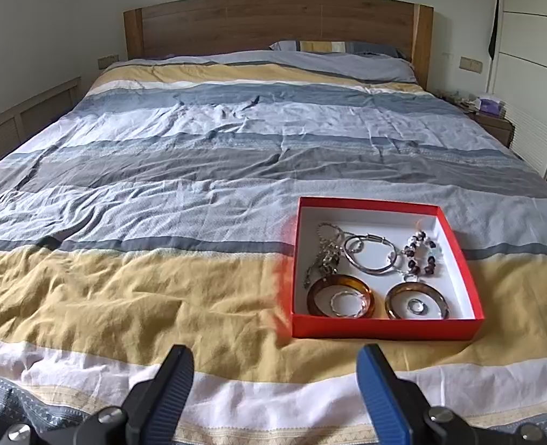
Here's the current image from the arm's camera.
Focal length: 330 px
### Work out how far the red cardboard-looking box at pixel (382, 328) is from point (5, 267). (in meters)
0.54 m

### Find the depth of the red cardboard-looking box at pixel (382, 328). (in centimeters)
29 cm

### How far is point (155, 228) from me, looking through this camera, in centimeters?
46 cm

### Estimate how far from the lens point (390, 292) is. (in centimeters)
35 cm

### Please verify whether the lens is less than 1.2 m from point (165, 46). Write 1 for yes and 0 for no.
0

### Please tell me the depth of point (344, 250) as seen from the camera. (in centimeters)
41 cm

